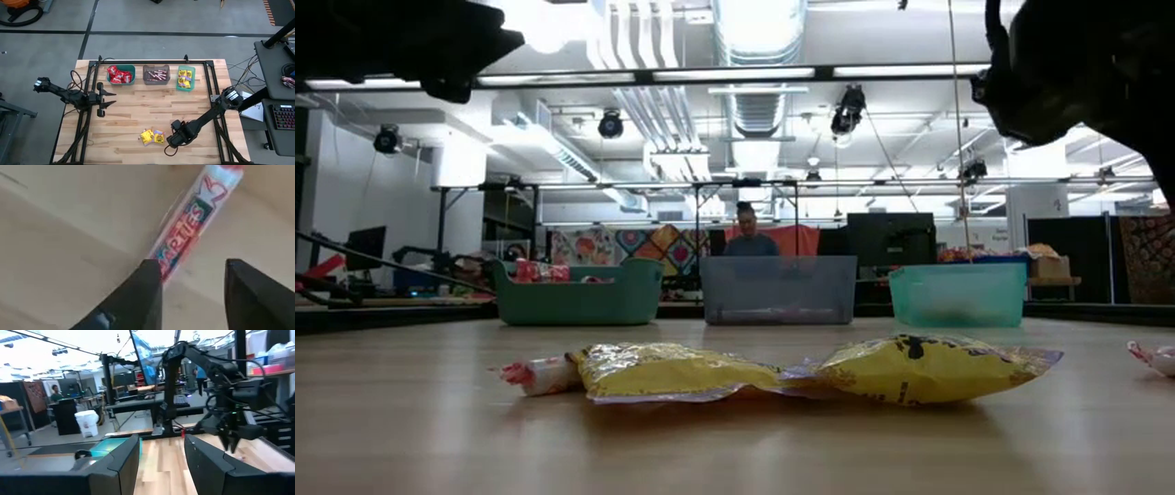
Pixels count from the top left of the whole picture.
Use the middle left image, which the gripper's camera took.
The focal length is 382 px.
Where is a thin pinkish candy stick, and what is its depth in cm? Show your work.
Location: (201, 207)
Endpoints: (188, 190), (218, 209)
Apparent span = sqrt((218 - 188)**2 + (209 - 190)**2) = 36 px
Real span ~ 1.3 cm
Distance = focal length * real span / apparent span = 382 * 1.3 / 36 = 13.8 cm
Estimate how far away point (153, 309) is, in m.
0.076
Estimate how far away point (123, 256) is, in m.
0.145
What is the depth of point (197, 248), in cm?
14.2
